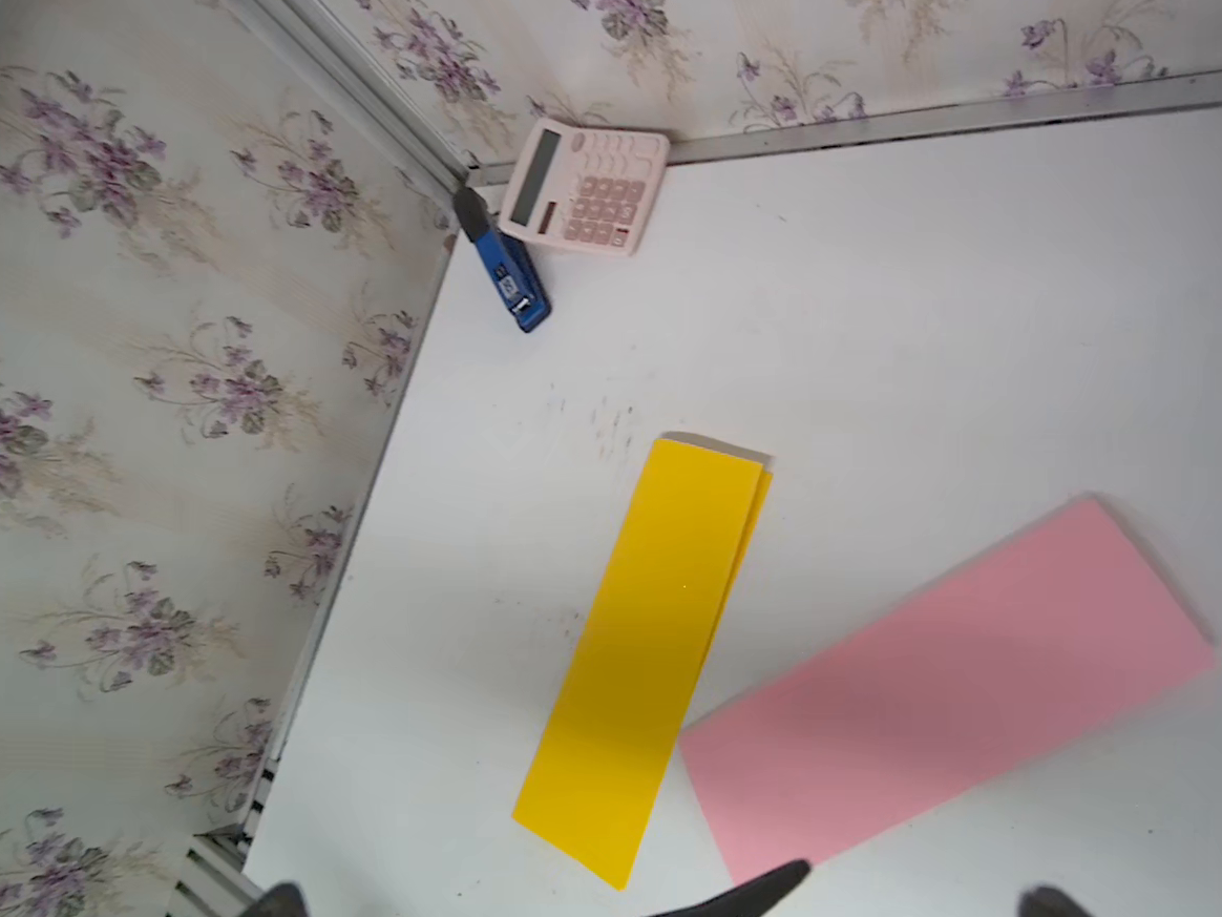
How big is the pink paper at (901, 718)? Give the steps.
Real size ≈ 30.2 cm
Edge pixels: (710, 826), (1157, 575)
Apparent size = √((1157 − 710)² + (826 − 575)²) = 513 px
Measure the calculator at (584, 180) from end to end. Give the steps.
Real size ≈ 11.6 cm
Edge pixels: (567, 249), (598, 128)
Apparent size = √((598 − 567)² + (249 − 128)²) = 125 px
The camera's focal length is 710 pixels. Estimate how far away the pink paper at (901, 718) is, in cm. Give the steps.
Distance = focal length × real size ÷ apparent size = 710 × 30.2 ÷ 513 = 41.8 cm
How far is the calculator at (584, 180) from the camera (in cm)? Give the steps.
Distance = focal length × real size ÷ apparent size = 710 × 11.6 ÷ 125 = 65.9 cm
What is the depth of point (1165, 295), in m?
0.432
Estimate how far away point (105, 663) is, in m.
0.637
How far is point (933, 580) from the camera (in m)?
0.450
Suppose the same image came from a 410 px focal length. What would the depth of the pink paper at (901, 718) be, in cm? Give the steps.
Distance = focal length × real size ÷ apparent size = 410 × 30.2 ÷ 513 = 24.1 cm
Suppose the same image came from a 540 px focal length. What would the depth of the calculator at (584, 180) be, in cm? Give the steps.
Distance = focal length × real size ÷ apparent size = 540 × 11.6 ÷ 125 = 50.1 cm
